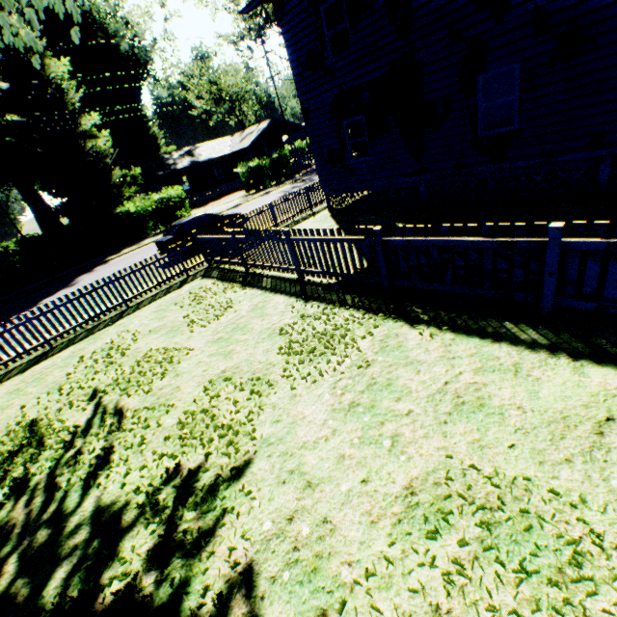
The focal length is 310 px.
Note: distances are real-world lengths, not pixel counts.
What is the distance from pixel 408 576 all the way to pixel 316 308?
16.9 feet

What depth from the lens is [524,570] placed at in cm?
248

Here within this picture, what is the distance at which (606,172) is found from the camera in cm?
802

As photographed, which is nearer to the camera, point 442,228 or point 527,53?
point 442,228

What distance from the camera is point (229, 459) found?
4223mm

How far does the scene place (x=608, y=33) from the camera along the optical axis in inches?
271

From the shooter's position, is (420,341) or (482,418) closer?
(482,418)

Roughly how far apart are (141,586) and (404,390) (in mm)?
3720

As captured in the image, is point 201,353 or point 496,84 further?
point 496,84

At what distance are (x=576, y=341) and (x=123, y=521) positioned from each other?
648 cm

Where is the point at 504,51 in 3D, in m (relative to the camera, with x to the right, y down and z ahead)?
(5.18, -6.78, 8.14)

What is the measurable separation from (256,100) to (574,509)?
9423 cm

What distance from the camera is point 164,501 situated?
13.0 feet

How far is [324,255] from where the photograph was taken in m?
7.85

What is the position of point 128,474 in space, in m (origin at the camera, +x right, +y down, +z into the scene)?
(-2.62, 2.43, 4.50)

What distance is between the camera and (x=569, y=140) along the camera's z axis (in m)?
8.19

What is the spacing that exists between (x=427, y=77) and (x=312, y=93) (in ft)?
16.0

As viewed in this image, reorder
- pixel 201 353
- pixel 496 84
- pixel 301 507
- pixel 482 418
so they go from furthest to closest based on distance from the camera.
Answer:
pixel 496 84 → pixel 201 353 → pixel 482 418 → pixel 301 507

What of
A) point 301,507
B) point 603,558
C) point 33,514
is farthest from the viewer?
point 33,514

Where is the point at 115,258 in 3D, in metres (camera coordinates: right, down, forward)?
(-13.39, -3.44, 21.38)

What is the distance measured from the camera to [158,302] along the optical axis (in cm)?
1081

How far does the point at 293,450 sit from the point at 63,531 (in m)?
3.16

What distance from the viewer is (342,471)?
3.64m
